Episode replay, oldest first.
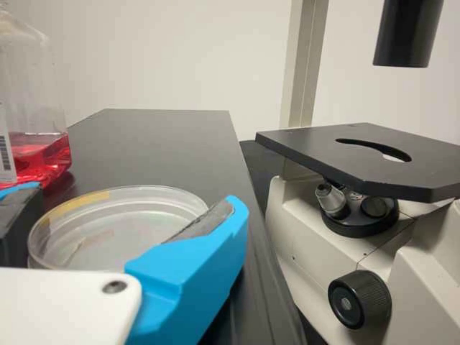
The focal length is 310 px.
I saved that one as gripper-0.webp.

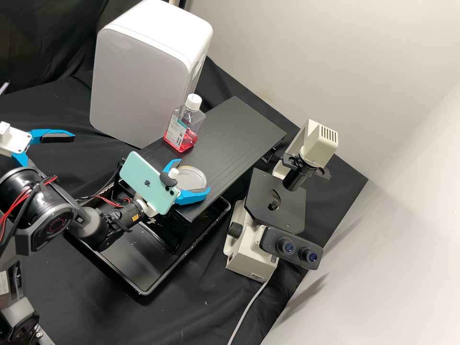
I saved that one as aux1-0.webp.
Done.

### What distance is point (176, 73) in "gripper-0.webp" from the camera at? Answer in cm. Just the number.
102.8

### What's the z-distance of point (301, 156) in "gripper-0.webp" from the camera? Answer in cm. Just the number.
29.1

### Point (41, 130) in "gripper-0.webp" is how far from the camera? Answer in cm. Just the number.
25.3

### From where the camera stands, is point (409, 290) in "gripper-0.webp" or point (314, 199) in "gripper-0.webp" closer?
point (409, 290) in "gripper-0.webp"

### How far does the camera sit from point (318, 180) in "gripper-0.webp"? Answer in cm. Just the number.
40.2

